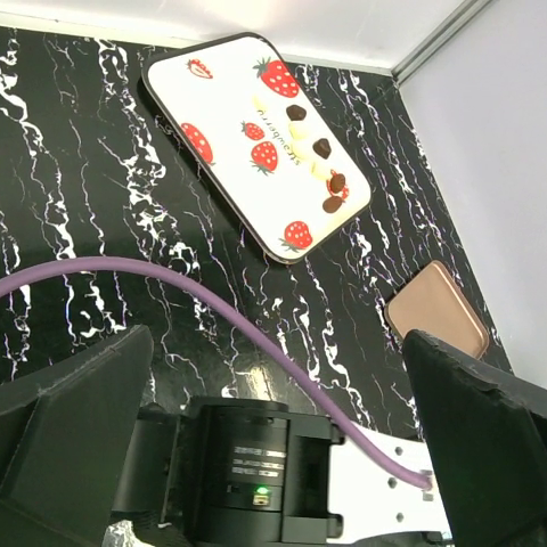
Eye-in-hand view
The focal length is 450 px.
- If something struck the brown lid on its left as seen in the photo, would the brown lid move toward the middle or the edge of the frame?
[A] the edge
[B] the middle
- [A]
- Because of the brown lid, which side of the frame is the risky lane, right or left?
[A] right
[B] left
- [A]
